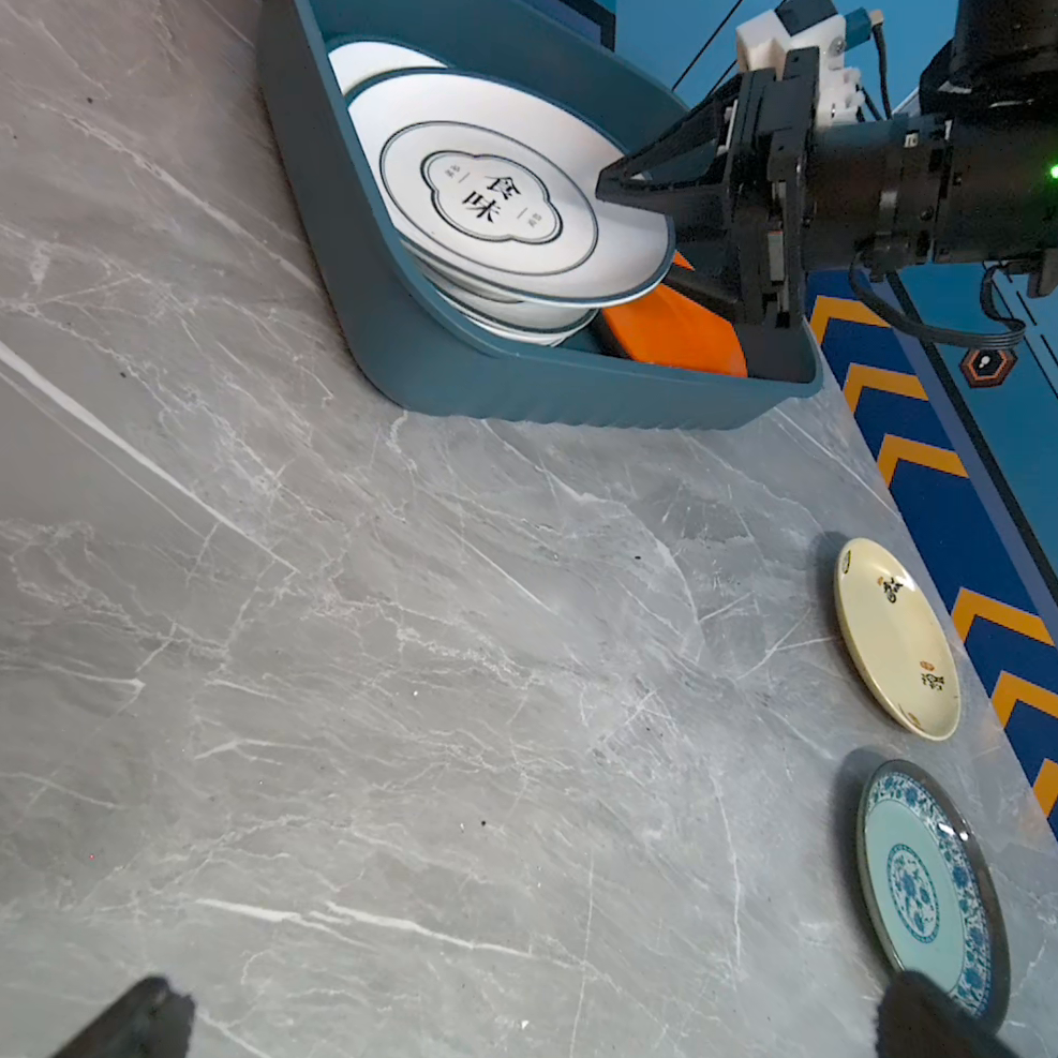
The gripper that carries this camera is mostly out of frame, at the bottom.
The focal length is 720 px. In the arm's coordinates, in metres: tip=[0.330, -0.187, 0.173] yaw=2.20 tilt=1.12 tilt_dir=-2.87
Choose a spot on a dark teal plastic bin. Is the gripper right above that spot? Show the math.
Dark teal plastic bin: at (448, 369)
Going straight down, the gripper lands at: (195, 1048)
Gap right in the image: about 0.038 m
Gap up in the image: about 0.236 m
Image right, in the arm's axes = (cos(yaw), sin(yaw)) = (cos(2.20), sin(2.20)) = (-0.589, 0.808)
Image up, in the arm's axes = (-sin(yaw), cos(yaw)) = (-0.808, -0.589)
Move = gap right * image right + gap up * image up = 0.038 * (-0.589, 0.808) + 0.236 * (-0.808, -0.589) = (-0.213, -0.108) m
New position = tip + move = (0.330, -0.187) + (-0.213, -0.108) = (0.117, -0.295) m
Length of the move = sqrt((-0.213)^2 + (-0.108)^2) = 0.239 m
Lined up (within 0.02 m)? 0.239 >= 0.02, so no
